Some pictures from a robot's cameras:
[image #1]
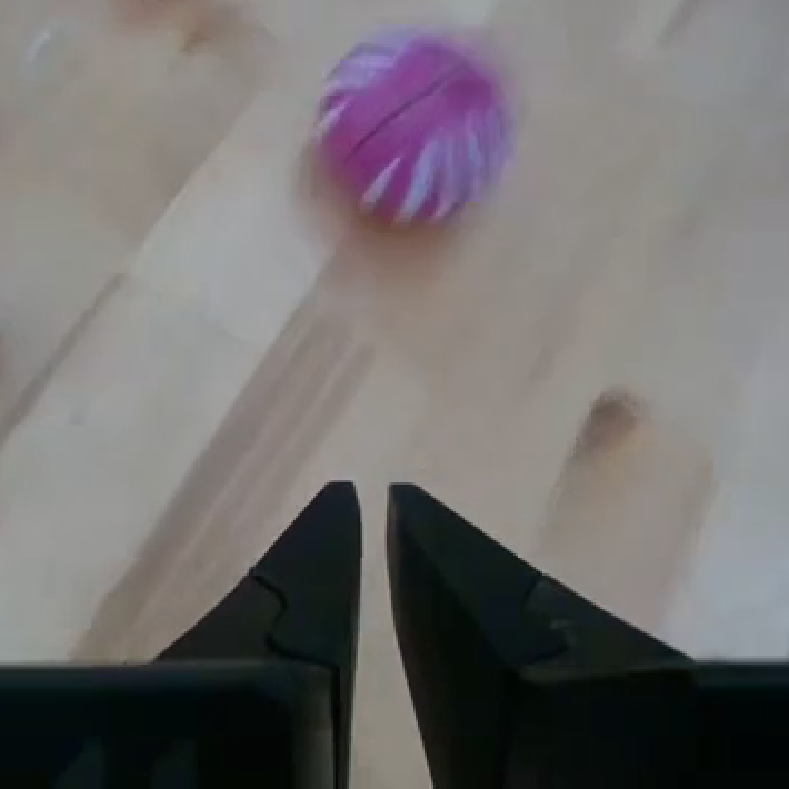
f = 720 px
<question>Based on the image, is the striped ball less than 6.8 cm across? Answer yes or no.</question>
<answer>yes</answer>
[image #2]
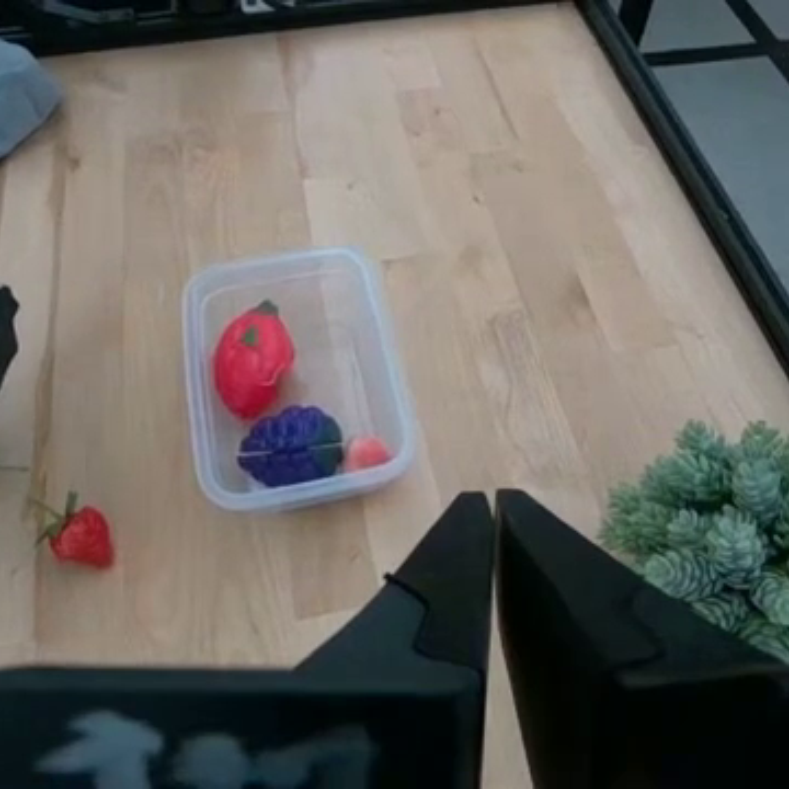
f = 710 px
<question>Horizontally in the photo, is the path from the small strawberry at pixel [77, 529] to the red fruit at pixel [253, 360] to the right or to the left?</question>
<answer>right</answer>
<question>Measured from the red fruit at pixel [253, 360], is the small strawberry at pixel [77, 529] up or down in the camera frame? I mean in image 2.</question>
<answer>down</answer>
